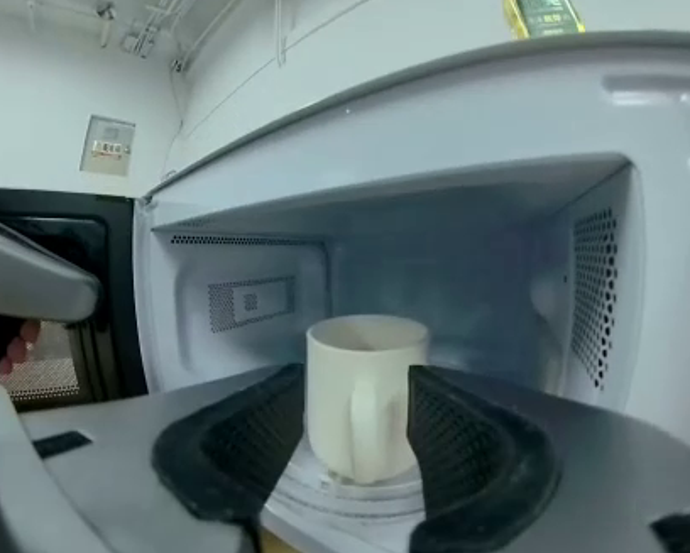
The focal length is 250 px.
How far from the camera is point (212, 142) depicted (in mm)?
1605

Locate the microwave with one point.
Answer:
[662,220]

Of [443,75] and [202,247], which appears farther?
[202,247]

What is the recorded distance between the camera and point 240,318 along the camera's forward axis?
0.30 metres

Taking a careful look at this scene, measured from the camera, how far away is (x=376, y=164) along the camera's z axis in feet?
0.22

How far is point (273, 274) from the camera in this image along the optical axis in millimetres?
336

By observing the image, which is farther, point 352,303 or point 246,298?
point 352,303

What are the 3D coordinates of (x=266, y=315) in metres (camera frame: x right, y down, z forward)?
(-0.103, 0.053, 0.334)

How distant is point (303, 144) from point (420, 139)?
42 mm

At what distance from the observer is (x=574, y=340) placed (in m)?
0.08

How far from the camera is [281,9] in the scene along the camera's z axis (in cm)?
106.2

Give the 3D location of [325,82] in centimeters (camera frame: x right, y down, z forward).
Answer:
(-9.4, -85.2, 92.9)

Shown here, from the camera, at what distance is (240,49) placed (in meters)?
1.33

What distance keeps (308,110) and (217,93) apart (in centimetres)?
221.2

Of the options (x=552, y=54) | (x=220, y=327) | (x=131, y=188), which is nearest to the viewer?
(x=552, y=54)

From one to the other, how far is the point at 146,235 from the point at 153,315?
2.65 inches

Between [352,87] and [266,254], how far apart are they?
0.27 metres

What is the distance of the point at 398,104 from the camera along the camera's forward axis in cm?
6.1
